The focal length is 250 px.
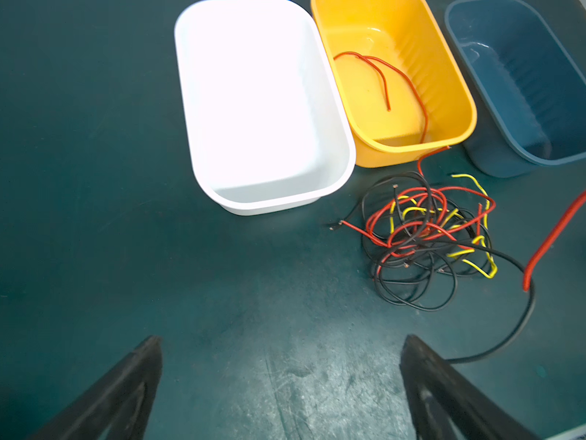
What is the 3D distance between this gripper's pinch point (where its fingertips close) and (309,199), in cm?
16.0

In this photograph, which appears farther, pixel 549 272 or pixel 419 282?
pixel 549 272

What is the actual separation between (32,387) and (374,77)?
51.9 centimetres

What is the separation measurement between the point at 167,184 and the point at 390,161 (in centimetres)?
27.1

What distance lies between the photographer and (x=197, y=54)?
0.293 meters

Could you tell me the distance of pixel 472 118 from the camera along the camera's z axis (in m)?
0.296

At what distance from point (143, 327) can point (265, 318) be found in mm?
123

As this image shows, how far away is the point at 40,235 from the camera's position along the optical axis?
24.4 centimetres

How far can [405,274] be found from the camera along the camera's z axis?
0.993 ft

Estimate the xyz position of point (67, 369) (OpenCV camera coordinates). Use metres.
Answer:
(-0.211, 0.130, 0.222)

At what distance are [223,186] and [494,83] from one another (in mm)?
452

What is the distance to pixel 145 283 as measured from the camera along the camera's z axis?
0.823 ft

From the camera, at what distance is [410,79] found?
37.6 centimetres

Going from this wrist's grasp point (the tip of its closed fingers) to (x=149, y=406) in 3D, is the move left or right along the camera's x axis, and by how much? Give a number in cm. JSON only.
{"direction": "left", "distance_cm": 4.5}

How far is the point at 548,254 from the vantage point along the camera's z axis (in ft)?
1.120

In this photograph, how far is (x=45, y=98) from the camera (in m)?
0.280

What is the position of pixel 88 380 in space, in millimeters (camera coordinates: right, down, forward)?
(-191, 140, 223)

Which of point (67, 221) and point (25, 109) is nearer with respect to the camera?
point (67, 221)

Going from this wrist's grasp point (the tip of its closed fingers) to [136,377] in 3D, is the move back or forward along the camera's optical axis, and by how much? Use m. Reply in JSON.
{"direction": "back", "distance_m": 0.018}

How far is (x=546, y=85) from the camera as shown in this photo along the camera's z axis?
14.74 inches

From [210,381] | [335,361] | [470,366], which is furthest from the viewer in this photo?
[470,366]

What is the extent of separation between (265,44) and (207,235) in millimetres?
256

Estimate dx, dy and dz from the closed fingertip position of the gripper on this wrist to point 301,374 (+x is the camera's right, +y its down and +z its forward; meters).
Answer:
(0.014, 0.099, 0.161)

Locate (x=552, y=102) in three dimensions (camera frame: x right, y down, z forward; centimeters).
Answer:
(37.6, -16.0, 37.2)

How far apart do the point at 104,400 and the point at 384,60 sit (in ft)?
1.514

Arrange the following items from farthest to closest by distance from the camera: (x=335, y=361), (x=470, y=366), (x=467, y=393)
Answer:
1. (x=470, y=366)
2. (x=335, y=361)
3. (x=467, y=393)
